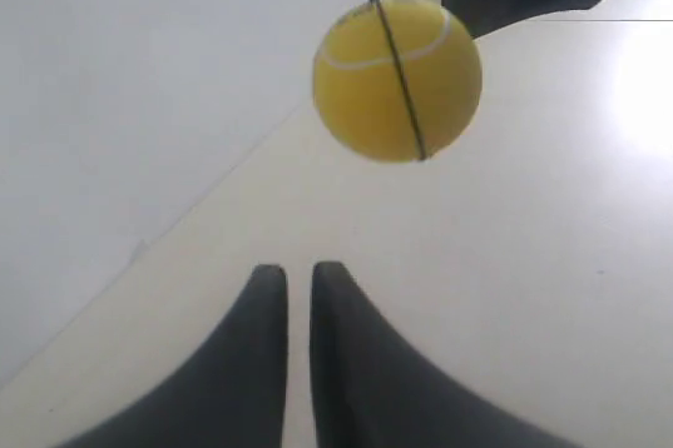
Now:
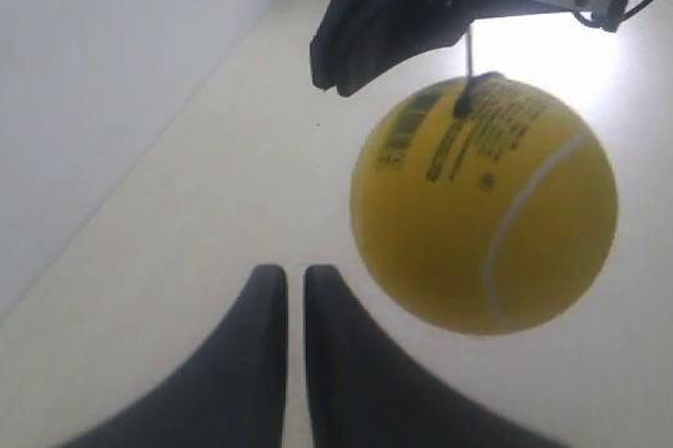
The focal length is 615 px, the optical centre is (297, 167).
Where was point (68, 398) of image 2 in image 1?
[192, 311]
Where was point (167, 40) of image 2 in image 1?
[308, 28]
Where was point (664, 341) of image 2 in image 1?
out of view
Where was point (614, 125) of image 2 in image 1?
out of view
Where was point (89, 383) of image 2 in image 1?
[209, 302]
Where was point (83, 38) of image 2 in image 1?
[238, 22]
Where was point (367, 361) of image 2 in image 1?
on the gripper
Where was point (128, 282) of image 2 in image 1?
[249, 230]
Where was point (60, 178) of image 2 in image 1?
[206, 138]
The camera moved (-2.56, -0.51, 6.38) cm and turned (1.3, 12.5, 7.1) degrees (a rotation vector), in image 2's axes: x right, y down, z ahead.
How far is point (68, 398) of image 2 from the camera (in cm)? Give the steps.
Same point in image 1: (192, 311)
Lens distortion: small
Without the rotation = (192, 311) rotated by (-1.3, -12.5, -7.1) degrees = (67, 357)
Disparity in y = 357 − 398 = -41 px
Pixels from centre = 357 − 167 = 190 px
Depth = (focal length × move down − pixels from centre × move ahead) ÷ disparity = (615 × (-0.51) − 190 × 6.38) ÷ (-41) = (-313.65 − 1212.2) ÷ (-41) = -1525.85 ÷ (-41) = 37.2 cm
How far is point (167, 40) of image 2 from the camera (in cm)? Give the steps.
Same point in image 1: (308, 28)
Lens distortion: small
Without the rotation = (308, 28) rotated by (-1.3, -12.5, -7.1) degrees = (156, 48)
Disparity in x = 156 − 167 = -11 px
Pixels from centre = 156 − 297 = -141 px
Depth = (focal length × move right − pixels from centre × move ahead) ÷ disparity = (615 × (-2.56) − (-141) × 6.38) ÷ (-11) = (-1574.4 − (-899.58)) ÷ (-11) = -674.82 ÷ (-11) = 61.3 cm
